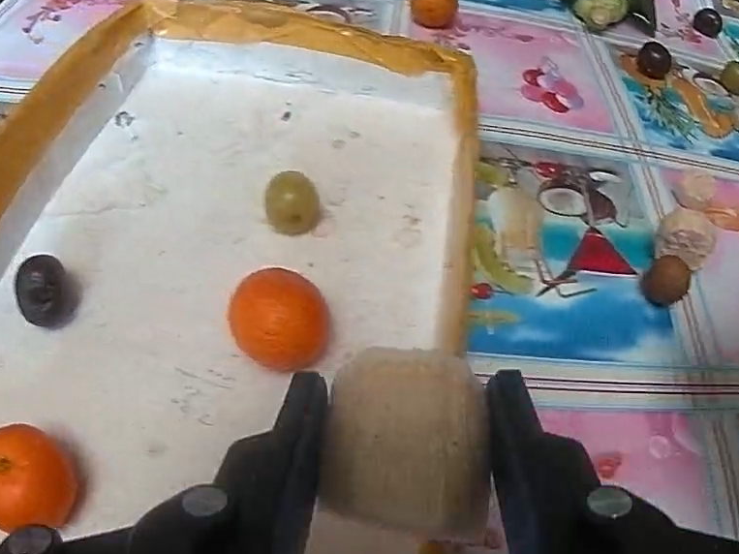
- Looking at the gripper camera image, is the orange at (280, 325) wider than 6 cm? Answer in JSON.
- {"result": false}
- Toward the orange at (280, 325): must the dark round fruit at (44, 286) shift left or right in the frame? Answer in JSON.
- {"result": "right"}
